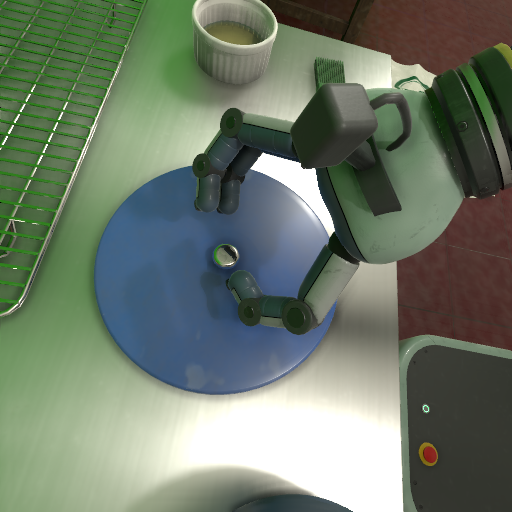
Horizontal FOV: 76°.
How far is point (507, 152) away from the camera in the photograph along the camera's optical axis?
4.94 inches

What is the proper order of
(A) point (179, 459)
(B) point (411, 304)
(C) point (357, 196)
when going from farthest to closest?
(B) point (411, 304) → (A) point (179, 459) → (C) point (357, 196)

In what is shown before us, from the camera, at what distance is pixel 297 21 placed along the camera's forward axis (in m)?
1.728

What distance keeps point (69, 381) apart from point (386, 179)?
0.242 meters

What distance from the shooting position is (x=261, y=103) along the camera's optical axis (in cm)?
36.7

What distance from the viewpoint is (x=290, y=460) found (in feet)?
0.782

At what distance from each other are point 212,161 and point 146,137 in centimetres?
14.8

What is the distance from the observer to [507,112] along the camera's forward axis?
0.119 m

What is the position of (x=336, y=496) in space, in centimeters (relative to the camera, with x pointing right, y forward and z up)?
(5.7, 23.5, -17.2)

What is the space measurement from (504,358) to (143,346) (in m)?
1.037

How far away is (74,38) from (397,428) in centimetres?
49.1

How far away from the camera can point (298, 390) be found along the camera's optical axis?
0.258 m

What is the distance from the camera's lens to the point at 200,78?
365mm

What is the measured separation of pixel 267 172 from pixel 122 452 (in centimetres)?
26.4

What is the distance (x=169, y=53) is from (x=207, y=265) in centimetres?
26.6

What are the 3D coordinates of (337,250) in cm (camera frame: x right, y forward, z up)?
(4.4, 17.6, 0.3)

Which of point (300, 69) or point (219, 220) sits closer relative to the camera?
point (219, 220)

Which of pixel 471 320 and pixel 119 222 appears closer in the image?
pixel 119 222

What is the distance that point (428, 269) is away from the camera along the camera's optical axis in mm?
1283

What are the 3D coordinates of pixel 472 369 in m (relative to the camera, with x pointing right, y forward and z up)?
(0.576, 0.874, -0.302)

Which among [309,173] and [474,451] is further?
[474,451]

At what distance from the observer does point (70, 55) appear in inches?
13.58

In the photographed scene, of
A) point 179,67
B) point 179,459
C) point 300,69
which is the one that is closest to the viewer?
point 179,459
